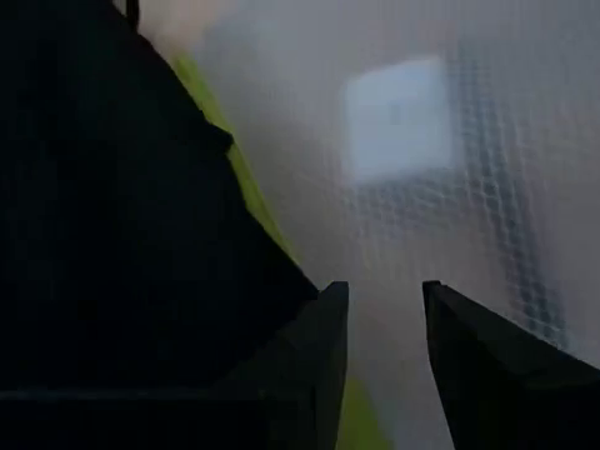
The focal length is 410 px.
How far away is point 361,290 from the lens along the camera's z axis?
0.153m

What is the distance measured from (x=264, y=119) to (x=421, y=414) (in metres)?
0.148

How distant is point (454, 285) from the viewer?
0.139 m

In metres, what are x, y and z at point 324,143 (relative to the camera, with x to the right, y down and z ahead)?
(0.011, -0.037, 0.183)

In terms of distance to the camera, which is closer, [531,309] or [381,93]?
[531,309]

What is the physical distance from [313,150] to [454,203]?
6.8 cm

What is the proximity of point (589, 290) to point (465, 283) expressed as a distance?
0.038 metres

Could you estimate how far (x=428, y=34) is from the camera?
0.580 ft

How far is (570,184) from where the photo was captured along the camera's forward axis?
131 millimetres

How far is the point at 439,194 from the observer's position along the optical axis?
152 mm

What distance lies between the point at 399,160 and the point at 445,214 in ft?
0.101

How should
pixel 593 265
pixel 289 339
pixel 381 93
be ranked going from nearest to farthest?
pixel 289 339 < pixel 593 265 < pixel 381 93

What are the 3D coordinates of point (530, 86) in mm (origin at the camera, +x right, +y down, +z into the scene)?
(89, -54, 148)

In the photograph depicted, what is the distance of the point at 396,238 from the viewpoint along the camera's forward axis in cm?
15.4

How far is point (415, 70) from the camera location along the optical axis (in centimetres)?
17.4

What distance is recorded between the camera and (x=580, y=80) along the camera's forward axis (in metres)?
0.140

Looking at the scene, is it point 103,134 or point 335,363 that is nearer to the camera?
point 335,363
